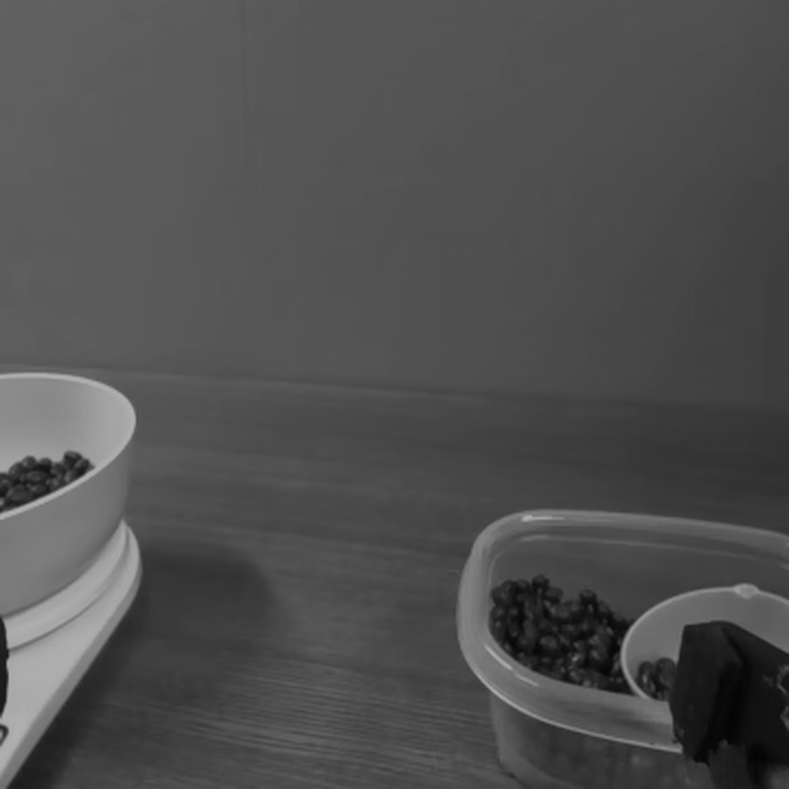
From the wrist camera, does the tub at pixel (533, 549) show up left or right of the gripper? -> Right.
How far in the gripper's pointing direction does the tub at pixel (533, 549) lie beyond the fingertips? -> 195 millimetres along the approach axis.
